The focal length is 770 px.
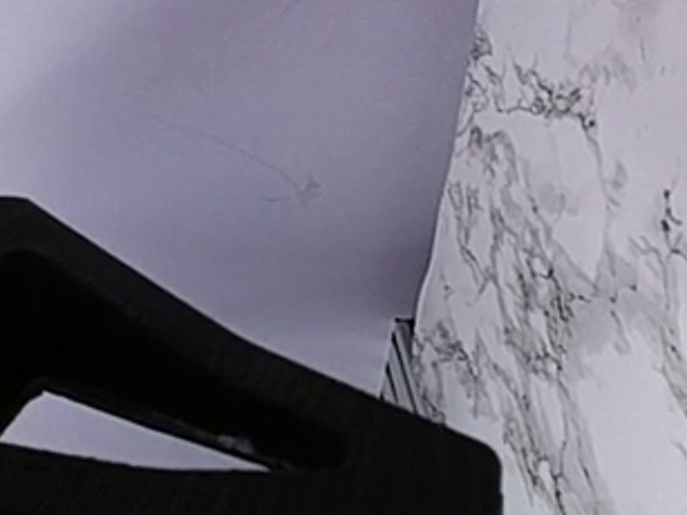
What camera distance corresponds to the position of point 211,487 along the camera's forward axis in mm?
64

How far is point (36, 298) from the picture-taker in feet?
0.306

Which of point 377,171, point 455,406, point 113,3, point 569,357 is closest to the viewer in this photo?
point 569,357

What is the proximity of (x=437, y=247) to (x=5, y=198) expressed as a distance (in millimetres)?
408

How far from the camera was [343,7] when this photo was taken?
0.478m

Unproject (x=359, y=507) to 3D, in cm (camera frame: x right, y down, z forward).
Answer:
(0.1, 2.2, 6.6)

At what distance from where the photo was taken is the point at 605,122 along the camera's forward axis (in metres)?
0.277

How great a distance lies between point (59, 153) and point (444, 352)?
0.980 feet

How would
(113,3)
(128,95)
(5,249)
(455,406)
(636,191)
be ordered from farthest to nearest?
(128,95) → (113,3) → (455,406) → (636,191) → (5,249)

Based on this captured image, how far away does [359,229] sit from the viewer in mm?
562

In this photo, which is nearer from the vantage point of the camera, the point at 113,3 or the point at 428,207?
the point at 113,3

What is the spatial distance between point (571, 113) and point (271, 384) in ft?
0.841

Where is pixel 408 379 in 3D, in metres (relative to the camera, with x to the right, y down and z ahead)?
(0.046, 0.086, 0.542)

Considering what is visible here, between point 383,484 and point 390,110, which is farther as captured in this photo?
point 390,110

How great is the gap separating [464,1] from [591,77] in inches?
8.20

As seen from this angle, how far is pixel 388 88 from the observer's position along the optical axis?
0.506 meters

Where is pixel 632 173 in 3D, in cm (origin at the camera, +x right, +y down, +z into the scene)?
(10.0, -3.1, 25.6)

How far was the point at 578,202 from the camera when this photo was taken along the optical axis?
29.7 centimetres

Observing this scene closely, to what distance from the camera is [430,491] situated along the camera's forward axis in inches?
2.73

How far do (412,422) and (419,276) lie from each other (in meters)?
0.506

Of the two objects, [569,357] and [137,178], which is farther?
[137,178]

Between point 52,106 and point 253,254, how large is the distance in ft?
0.597

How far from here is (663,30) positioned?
23.5 centimetres
